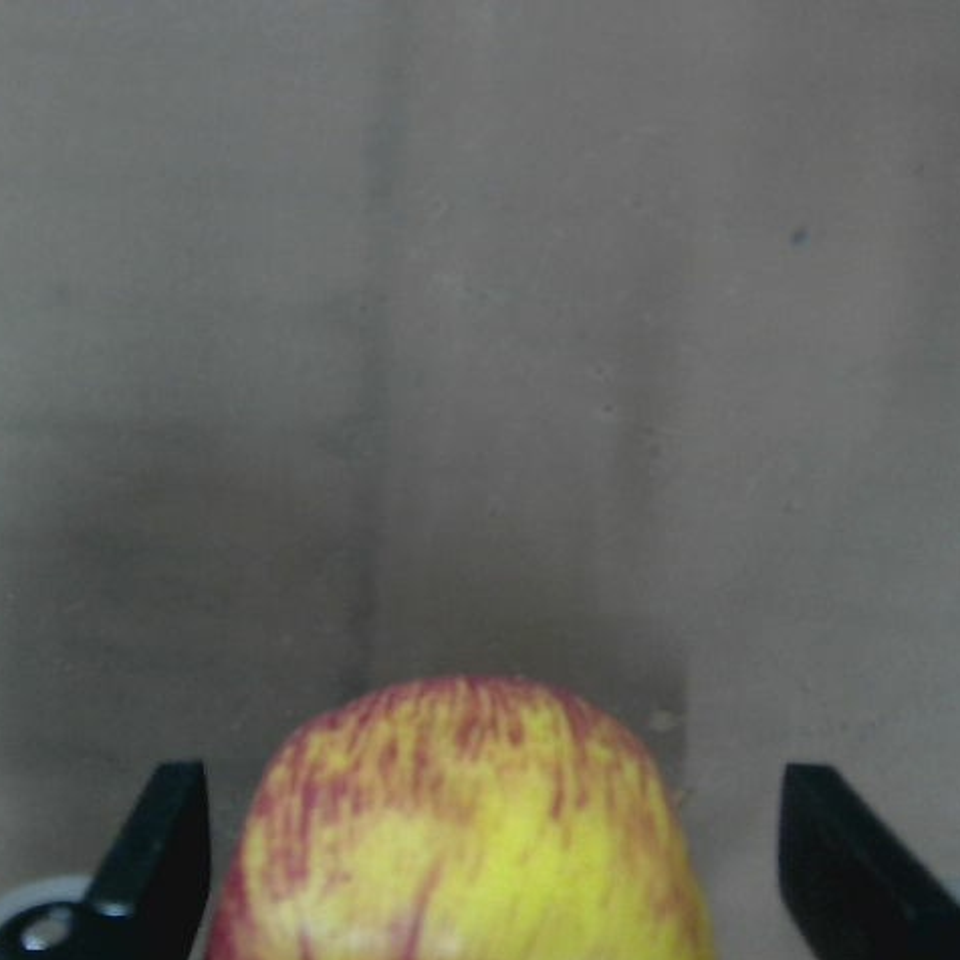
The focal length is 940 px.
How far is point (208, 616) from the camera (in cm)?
15.3
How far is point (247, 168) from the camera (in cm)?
13.7
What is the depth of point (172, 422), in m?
0.15
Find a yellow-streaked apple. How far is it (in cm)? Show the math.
Location: (460, 821)
Opposite edges: (247, 821), (678, 821)
Size in pixels = 678 − 247 = 431 px
Actual size ≈ 5.3 cm
Depth = focal length × actual size ÷ size in pixels = 940 × 5.3 ÷ 431 = 11.6 cm
